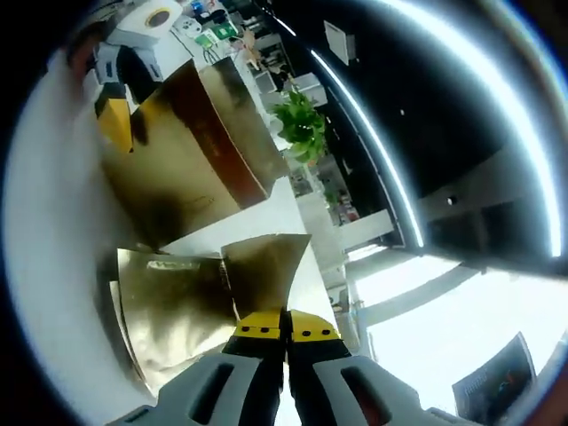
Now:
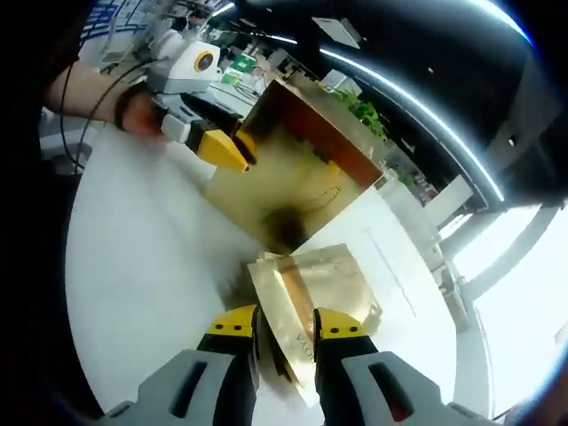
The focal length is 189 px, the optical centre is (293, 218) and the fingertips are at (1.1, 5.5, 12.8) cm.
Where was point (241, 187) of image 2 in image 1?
[130, 165]
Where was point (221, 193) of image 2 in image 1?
[114, 165]
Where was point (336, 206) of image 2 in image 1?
[214, 214]
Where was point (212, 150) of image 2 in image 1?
[108, 120]
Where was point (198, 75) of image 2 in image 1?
[145, 31]
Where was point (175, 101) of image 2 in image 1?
[108, 54]
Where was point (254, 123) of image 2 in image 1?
[156, 102]
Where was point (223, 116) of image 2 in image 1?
[148, 80]
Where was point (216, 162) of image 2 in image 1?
[110, 135]
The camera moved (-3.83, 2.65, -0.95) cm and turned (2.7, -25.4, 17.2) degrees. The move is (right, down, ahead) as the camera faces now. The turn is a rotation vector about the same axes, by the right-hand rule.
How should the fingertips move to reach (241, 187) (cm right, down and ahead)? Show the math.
Match in image 1: (130, 165)
Lens distortion: significant, but it mostly cancels in the depth
Corrected for the turn = (130, 165) rotated by (-2.7, 25.4, -17.2) degrees = (236, 213)
Parallax in y = 213 - 187 = 26 px
Pixels from centre = 213 - 218 = -5 px
Depth = (focal length × move down - pixels from centre × move ahead) / parallax = (189 × 2.65 - (-5) × (-0.95)) / 26 = (500.85 - 4.75) / 26 = 496.1 / 26 = 19.1 cm
Right of the camera ≈ -5.5 cm
Down from the camera ≈ -3.2 cm
From the fingertips = (right, down, depth) - fingertips = (-5.5, -3.2, 19.1) - (1.1, 5.5, 12.8) = (-6.6, -8.7, 6.3) cm
Between the fingers? no
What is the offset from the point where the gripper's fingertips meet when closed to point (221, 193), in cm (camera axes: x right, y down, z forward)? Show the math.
Match in image 1: (114, 165)
Lens distortion: too large to triangulate
Depth by eye ≈ 19.3 cm
Right of the camera ≈ -7.9 cm
Down from the camera ≈ -2.8 cm
From the fingertips = (right, down, depth) - fingertips = (-7.9, -2.8, 19.3) - (1.1, 5.5, 12.8) = (-9.0, -8.3, 6.5) cm
Between the fingers? no
